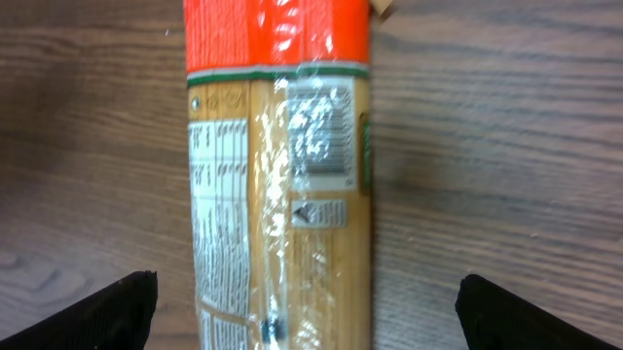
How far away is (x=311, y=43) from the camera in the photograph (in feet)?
0.402

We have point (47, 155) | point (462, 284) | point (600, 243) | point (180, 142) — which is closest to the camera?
point (462, 284)

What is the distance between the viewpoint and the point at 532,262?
12.6 cm

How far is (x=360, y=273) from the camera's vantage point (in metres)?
0.128

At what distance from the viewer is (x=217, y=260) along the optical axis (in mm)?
134

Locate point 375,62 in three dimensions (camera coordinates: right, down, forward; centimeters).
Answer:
(3.0, -5.0, 14.2)

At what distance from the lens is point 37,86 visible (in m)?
0.212

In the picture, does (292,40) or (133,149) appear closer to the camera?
(292,40)

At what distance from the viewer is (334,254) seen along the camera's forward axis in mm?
123

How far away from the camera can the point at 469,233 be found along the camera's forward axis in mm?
133

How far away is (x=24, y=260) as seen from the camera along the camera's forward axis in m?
0.222

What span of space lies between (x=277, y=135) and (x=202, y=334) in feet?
0.311

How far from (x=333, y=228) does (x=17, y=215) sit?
0.787 ft

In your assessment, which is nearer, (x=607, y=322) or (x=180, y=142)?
(x=607, y=322)

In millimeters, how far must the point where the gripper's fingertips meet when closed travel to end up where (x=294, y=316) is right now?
36

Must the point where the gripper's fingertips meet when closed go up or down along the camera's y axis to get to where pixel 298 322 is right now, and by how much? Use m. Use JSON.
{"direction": "down", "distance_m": 0.024}

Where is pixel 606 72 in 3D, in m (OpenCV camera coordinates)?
(0.111, -0.038, 0.116)

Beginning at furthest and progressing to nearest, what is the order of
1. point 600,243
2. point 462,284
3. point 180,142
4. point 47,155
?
point 47,155, point 180,142, point 600,243, point 462,284

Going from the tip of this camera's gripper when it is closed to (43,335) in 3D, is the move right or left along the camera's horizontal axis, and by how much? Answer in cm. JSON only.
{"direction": "left", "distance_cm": 4.9}

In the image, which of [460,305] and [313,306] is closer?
[460,305]

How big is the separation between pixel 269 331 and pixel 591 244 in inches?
5.07

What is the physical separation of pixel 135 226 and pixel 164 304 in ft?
0.163

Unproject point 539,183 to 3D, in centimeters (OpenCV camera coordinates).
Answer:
(9.2, 0.4, 12.4)

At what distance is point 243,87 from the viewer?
0.128m

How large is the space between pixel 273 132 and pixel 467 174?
83mm

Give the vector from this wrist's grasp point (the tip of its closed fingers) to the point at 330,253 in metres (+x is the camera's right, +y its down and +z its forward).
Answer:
(0.009, -0.004, 0.028)

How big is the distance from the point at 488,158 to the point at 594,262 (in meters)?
0.054
